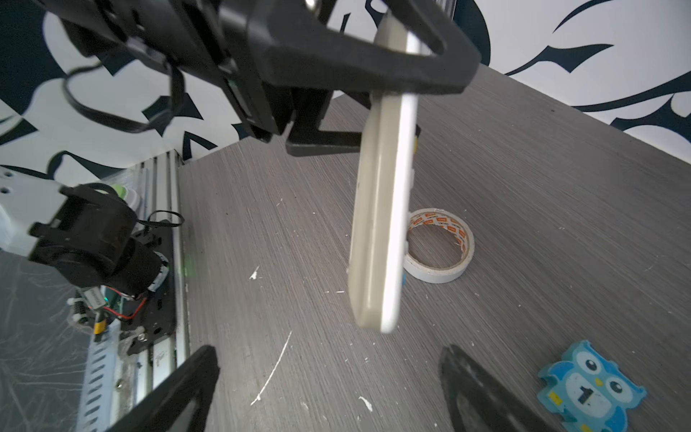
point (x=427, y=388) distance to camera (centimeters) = 24.5
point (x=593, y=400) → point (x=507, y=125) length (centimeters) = 38.5
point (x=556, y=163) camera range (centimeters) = 36.8
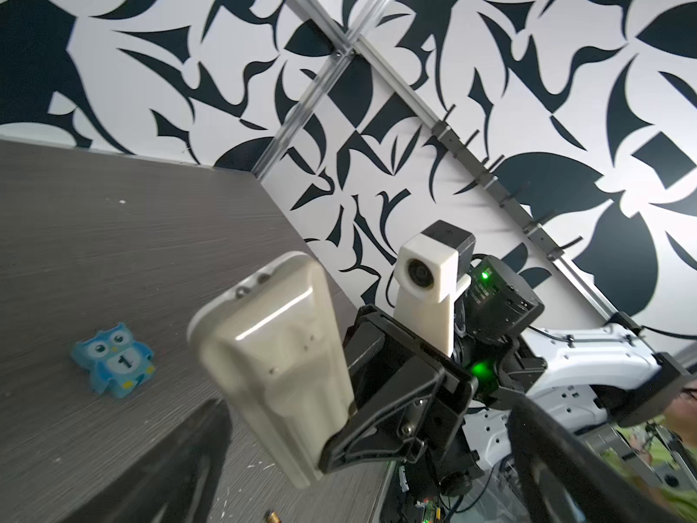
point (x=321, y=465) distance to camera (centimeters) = 14.9
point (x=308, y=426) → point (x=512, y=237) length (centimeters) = 68.4
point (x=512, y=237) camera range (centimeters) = 67.0
